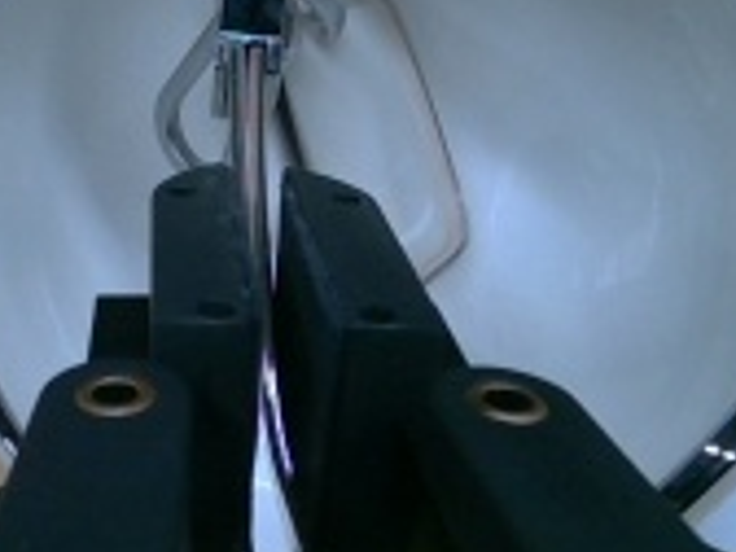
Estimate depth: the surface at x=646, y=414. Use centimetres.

14.4 cm, roughly.

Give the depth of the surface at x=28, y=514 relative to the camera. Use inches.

That's 2.3 in.

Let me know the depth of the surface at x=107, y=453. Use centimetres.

Around 6.5 cm.

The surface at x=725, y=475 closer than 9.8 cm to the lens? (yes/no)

No

